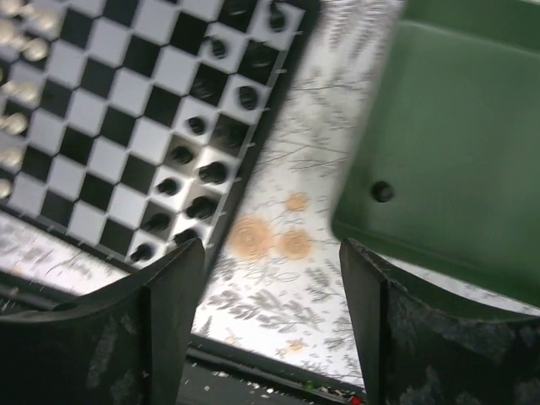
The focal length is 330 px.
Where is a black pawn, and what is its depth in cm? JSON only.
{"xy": [248, 96], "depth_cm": 26.6}
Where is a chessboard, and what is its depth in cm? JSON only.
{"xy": [141, 105], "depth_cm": 28.2}
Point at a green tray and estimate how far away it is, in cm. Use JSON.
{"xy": [440, 196], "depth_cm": 27.6}
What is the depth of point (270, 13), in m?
0.258
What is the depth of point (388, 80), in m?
0.269
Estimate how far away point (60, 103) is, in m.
0.292
